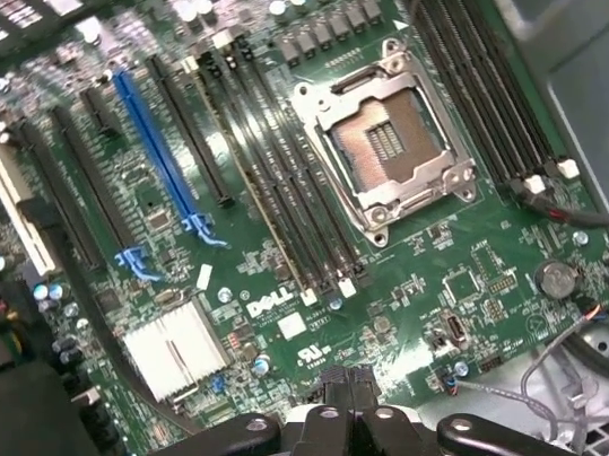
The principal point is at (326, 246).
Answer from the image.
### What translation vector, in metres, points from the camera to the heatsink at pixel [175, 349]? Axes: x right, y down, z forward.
(-0.083, 0.057, 0.245)

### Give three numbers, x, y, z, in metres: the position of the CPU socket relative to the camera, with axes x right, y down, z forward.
(0.031, -0.065, 0.252)

